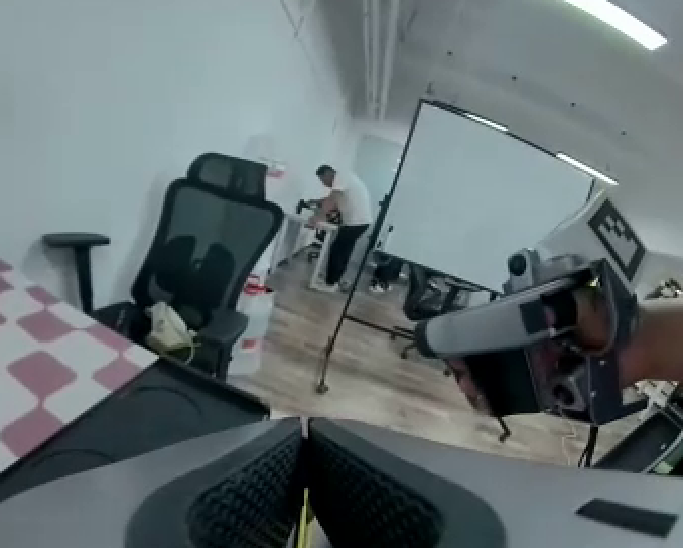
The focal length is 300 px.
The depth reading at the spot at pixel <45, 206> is 2.0 ft.
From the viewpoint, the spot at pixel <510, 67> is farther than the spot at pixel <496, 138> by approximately 6.5 ft.
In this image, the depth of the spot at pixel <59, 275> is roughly 2.4 ft.
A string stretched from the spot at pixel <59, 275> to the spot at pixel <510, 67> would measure 17.1 ft.
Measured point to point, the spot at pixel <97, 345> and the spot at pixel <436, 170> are 5.5 ft apart.
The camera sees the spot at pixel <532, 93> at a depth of 12.6 ft.
